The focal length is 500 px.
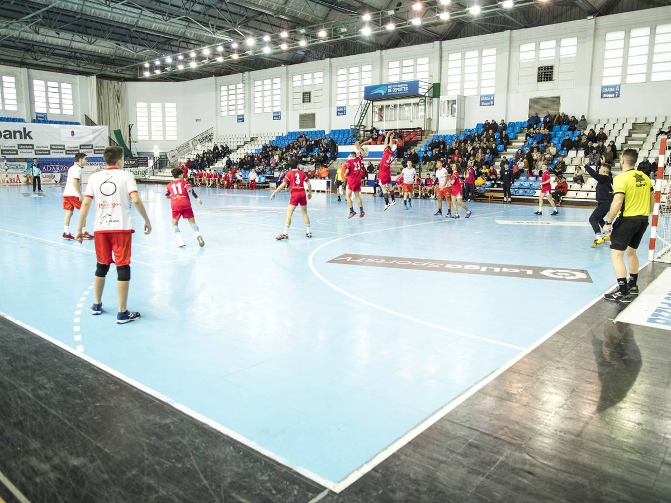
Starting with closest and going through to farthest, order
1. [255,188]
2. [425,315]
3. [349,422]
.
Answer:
[349,422] → [425,315] → [255,188]

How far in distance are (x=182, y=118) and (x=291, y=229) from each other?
3629 centimetres

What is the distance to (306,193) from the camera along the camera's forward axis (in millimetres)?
11826

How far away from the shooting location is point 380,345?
15.2 feet

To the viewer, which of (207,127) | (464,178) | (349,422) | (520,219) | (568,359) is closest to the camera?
(349,422)

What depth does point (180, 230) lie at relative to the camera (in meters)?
12.7

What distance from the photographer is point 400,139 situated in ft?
100

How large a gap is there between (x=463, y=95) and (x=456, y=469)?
2999 centimetres

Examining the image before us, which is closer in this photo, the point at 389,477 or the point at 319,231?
the point at 389,477

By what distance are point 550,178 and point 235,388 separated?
18.1m

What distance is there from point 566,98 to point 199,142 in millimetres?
29867

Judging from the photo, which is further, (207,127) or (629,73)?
(207,127)

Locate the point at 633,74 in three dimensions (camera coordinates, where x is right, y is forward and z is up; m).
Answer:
(14.79, 24.83, 8.82)

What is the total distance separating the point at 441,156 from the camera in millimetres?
26766

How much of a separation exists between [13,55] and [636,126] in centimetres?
4018

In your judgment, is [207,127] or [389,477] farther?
[207,127]

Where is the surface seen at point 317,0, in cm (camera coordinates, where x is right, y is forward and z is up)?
(-100, 2774, 1387)

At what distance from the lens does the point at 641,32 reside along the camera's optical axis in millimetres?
24221

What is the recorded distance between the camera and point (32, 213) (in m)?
15.8

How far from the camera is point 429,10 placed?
29.1 m

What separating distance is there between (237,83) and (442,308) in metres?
39.7

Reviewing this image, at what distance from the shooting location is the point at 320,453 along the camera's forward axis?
2872 millimetres

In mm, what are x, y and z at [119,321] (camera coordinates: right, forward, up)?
(-2255, 5261, -726)
